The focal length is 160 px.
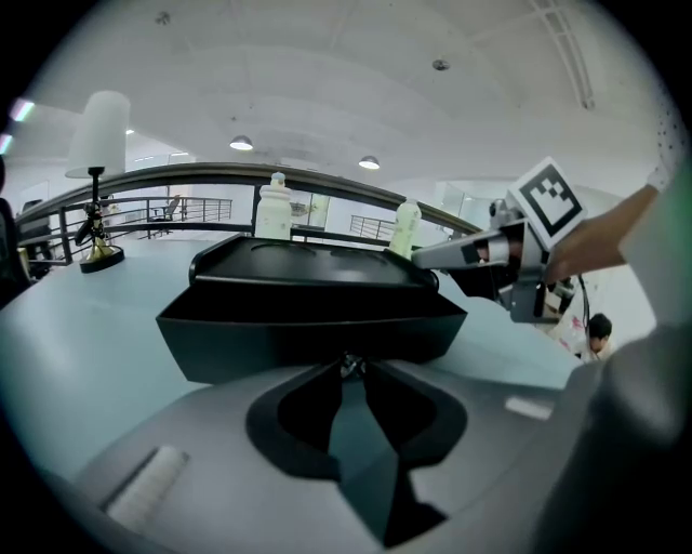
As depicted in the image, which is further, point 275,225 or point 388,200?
point 388,200

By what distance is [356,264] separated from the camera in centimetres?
18.4

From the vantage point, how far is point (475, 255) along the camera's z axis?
135mm

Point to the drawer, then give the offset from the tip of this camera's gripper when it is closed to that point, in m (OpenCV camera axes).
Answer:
(314, 326), offset (-0.031, -0.021, -0.004)

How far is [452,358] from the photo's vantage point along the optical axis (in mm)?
167

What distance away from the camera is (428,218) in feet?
2.610

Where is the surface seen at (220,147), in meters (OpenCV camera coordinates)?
(-3.513, -3.548, 3.047)

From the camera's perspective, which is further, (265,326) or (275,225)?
(275,225)

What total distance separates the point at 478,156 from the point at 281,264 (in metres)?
4.046

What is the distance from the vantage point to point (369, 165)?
11.820 ft

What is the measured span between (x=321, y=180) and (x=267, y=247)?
50.3 cm

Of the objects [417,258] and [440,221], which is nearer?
[417,258]

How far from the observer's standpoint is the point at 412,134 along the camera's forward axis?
312.1 cm

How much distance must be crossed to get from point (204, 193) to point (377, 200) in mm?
5830

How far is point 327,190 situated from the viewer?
59.6cm

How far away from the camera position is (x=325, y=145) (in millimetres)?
3961

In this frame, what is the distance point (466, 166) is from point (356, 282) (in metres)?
4.131

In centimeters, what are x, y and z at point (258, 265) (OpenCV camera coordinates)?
(-8.3, -1.1, 13.9)
